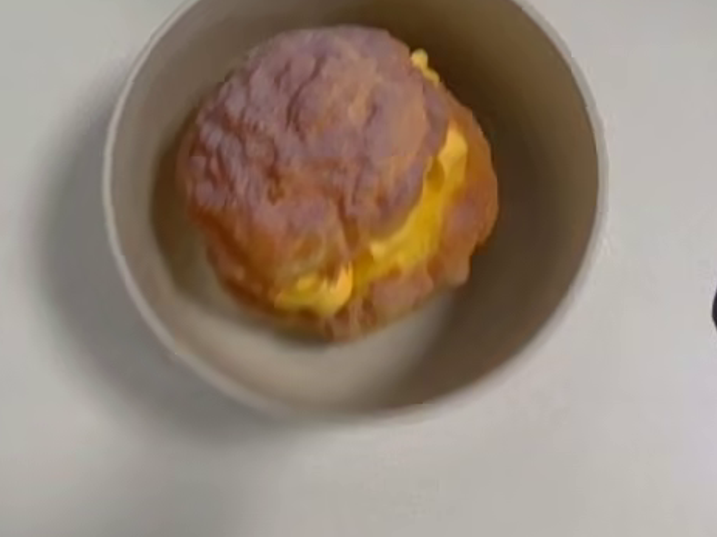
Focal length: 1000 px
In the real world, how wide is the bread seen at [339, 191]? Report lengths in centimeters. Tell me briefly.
It's about 8.0 centimetres across.
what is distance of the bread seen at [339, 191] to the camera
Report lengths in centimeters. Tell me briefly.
The depth is 26.0 centimetres.
